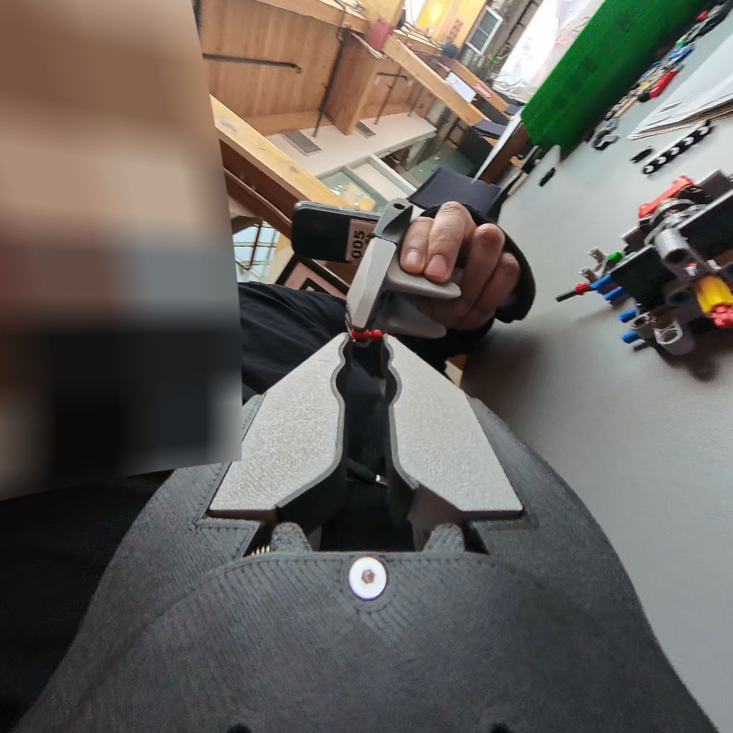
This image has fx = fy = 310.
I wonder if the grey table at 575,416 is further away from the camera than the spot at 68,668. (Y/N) Y.
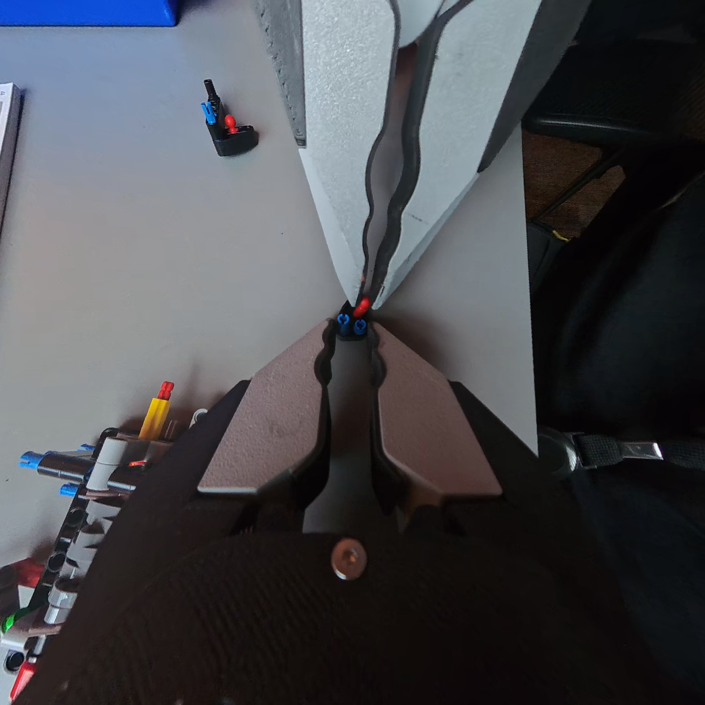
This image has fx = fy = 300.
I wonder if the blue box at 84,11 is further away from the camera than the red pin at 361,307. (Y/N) Y.
